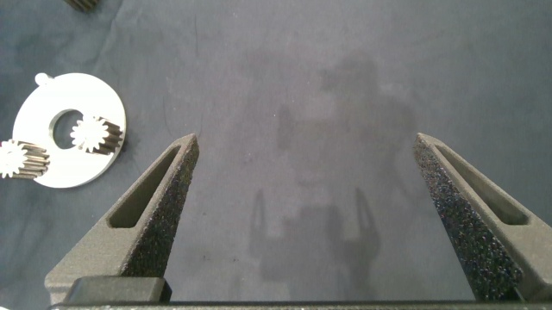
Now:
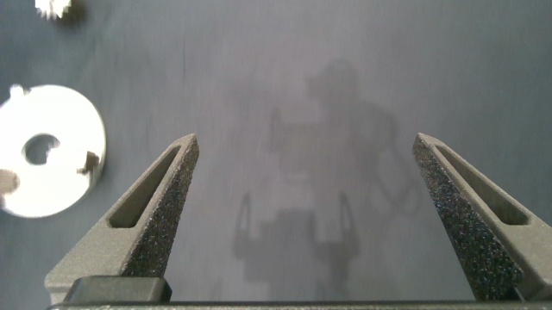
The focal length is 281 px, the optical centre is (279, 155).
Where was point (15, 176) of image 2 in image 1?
[44, 156]
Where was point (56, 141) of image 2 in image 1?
[80, 122]
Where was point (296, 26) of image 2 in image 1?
out of view
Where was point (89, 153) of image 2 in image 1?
[110, 129]
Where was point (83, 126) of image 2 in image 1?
[103, 105]
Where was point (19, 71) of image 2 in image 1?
[43, 60]
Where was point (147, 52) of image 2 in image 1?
[160, 31]
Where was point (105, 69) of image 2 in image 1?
[121, 51]
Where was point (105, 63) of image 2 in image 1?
[121, 45]
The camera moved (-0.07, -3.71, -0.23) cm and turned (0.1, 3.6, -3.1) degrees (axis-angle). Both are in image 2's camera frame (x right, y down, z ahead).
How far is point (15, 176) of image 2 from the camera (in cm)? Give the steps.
In image 1: (44, 156)
Lens distortion: small
With the camera's turn undone = (44, 156) rotated by (-0.1, -3.6, 3.1) degrees = (13, 143)
Parallax in y = 143 - 176 = -33 px
Pixels from centre = 143 - 155 = -12 px
Depth = (focal length × move down - pixels from centre × move ahead) / parallax = (281 × (-3.71) - (-12) × (-0.23)) / (-33) = (-1042.51 - 2.76) / (-33) = -1045.27 / (-33) = 31.7 cm
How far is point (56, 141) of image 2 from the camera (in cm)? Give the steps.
In image 1: (80, 122)
Lens distortion: small
With the camera's turn undone = (80, 122) rotated by (-0.1, -3.6, 3.1) degrees = (54, 109)
Parallax in y = 109 - 141 = -32 px
Pixels from centre = 109 - 155 = -46 px
Depth = (focal length × move down - pixels from centre × move ahead) / parallax = (281 × (-3.71) - (-46) × (-0.23)) / (-32) = (-1042.51 - 10.58) / (-32) = -1053.09 / (-32) = 32.9 cm
